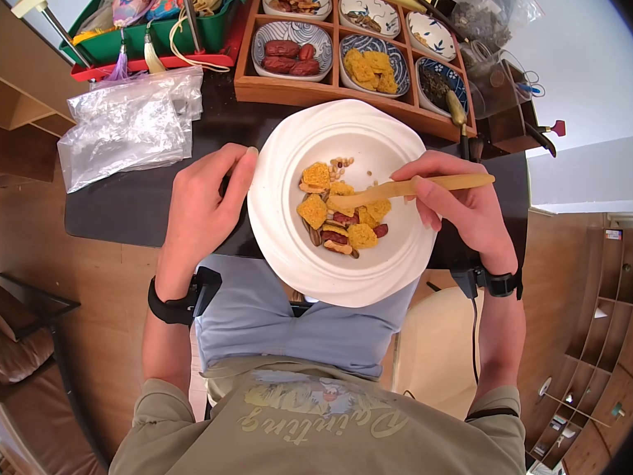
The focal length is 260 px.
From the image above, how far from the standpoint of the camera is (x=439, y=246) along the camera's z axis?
297 mm

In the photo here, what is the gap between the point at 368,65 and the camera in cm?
26.1

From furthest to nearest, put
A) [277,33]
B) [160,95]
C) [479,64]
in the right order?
[479,64] → [277,33] → [160,95]

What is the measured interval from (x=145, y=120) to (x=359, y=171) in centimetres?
25.5

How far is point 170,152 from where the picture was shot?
24.4 cm

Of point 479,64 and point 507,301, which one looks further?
point 479,64

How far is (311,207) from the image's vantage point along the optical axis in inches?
10.61

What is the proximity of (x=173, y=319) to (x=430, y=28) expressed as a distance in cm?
57.9

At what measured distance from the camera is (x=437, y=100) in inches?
11.15

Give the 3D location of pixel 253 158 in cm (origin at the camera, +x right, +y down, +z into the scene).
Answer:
(-5.8, -7.3, 22.2)

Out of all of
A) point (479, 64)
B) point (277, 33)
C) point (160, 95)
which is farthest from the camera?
point (479, 64)

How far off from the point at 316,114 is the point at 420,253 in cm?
19.1

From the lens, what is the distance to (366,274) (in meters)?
0.264

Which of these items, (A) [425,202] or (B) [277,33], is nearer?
(A) [425,202]

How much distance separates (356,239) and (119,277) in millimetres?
1082

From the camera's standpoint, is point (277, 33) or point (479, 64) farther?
point (479, 64)

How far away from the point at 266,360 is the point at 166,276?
0.852 ft

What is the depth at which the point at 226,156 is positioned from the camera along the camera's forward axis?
20.7cm

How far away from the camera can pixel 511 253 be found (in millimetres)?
225

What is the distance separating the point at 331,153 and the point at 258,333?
1.142ft

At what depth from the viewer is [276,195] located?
0.239 meters

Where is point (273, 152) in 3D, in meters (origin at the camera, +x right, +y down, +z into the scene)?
(-0.041, -0.083, 0.236)

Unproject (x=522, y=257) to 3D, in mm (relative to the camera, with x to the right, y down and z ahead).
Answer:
(432, 44, 400)
